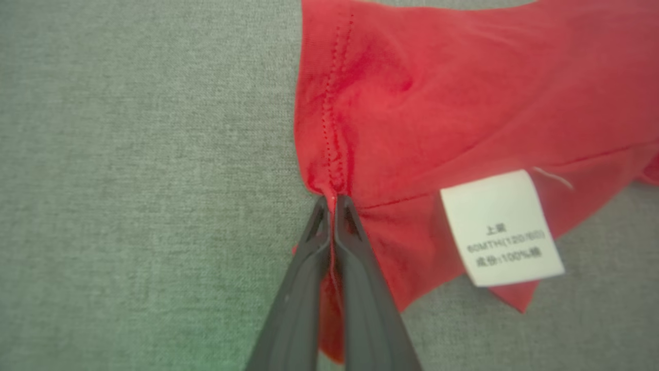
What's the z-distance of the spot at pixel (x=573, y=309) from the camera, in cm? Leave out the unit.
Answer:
10.3
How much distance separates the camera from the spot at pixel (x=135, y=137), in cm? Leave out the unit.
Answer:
10.1
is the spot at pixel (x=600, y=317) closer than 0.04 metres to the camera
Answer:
No
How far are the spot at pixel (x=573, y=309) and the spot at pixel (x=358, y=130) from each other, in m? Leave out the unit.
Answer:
0.125
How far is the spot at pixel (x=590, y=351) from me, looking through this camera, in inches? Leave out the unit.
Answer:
3.9
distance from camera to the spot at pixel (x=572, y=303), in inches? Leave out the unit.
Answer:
4.1
